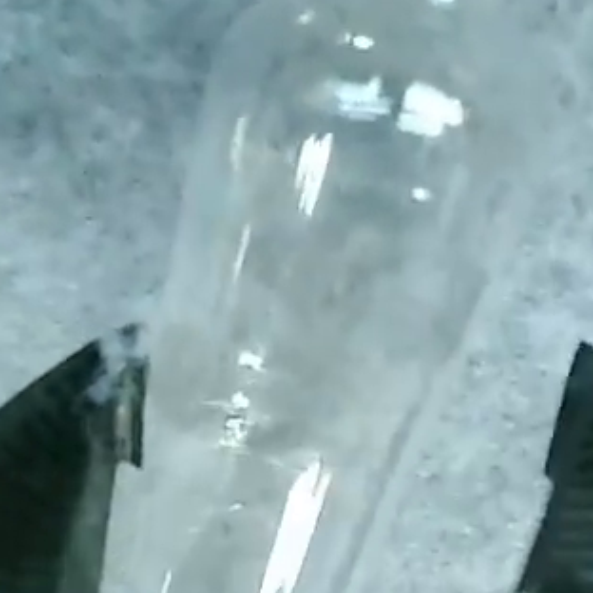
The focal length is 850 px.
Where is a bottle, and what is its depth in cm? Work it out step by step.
Pixel: (352, 183)
Edge pixels: (184, 201), (487, 276)
Apparent span = √((487 − 184)² + (276 − 201)²) = 312 px
Real span ≈ 4.9 cm
Distance from the camera = focal length × real span / apparent span = 850 × 4.9 / 312 = 13.3 cm
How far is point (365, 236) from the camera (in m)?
0.127
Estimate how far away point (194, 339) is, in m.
0.139
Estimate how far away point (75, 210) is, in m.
0.138
